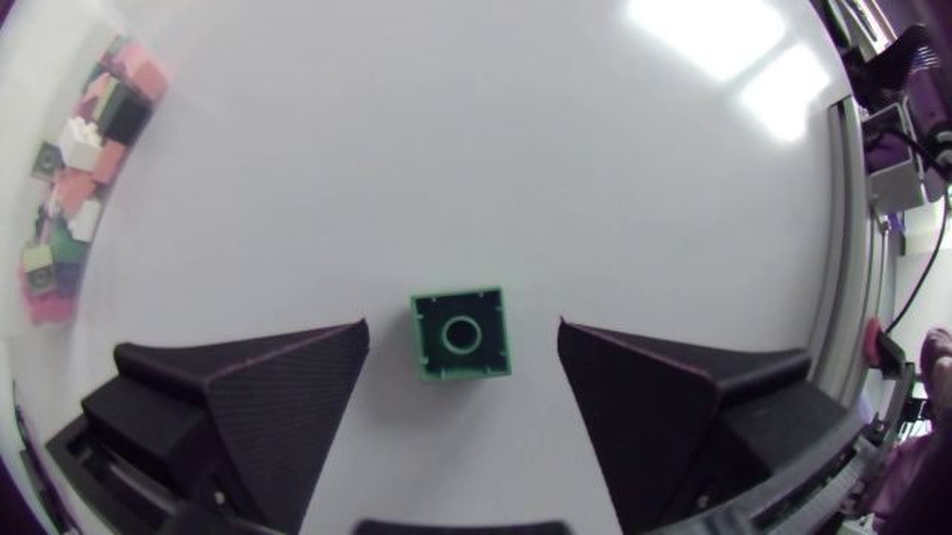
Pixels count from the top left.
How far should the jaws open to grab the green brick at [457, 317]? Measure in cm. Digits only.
3.1

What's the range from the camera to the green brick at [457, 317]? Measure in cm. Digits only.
11.4

